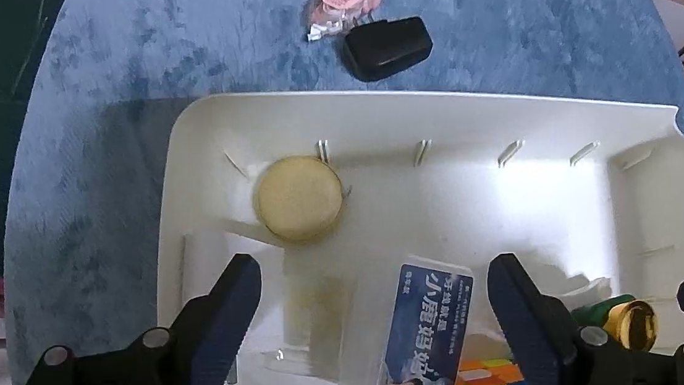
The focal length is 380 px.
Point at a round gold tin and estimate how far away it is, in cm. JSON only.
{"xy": [299, 207], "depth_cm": 21.2}
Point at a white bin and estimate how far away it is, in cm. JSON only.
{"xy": [667, 143], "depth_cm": 20.2}
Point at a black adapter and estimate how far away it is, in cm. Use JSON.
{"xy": [387, 47], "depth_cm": 24.6}
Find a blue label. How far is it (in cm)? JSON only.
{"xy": [411, 341], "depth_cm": 16.4}
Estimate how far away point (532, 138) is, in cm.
21.0
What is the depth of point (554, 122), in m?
0.190
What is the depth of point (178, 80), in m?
0.254
